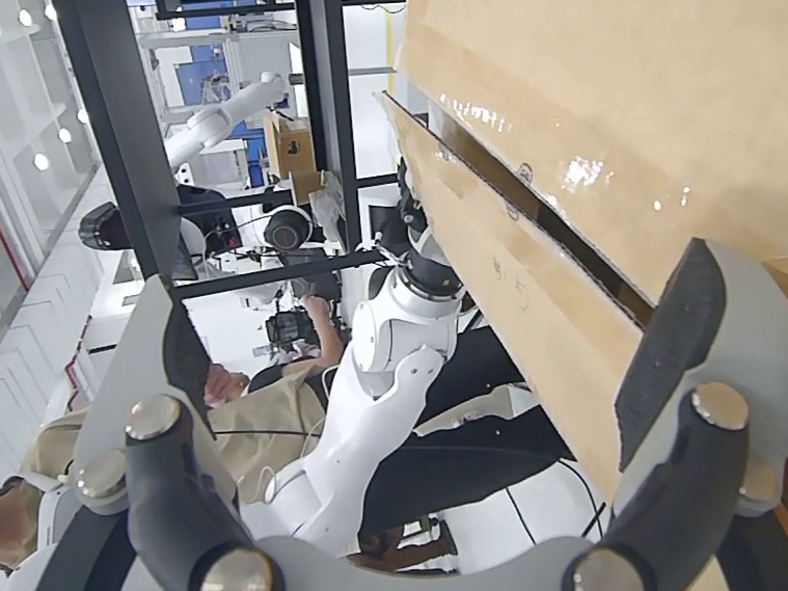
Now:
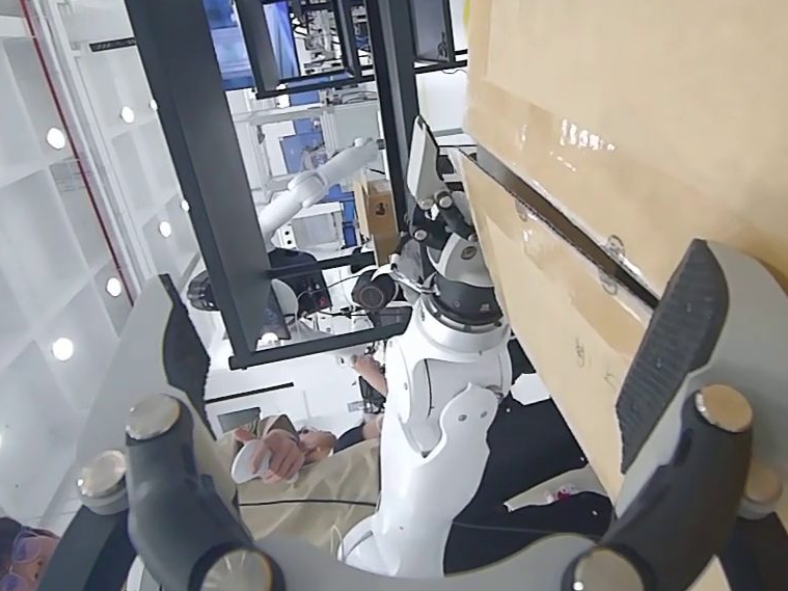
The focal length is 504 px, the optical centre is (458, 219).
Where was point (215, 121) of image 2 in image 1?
[119, 44]
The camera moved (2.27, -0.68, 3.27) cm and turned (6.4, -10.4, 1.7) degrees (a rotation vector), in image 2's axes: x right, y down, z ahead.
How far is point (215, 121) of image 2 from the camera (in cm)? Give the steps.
Same point in image 1: (119, 44)
Lens distortion: too large to triangulate
Estimated depth ≈ 83.2 cm
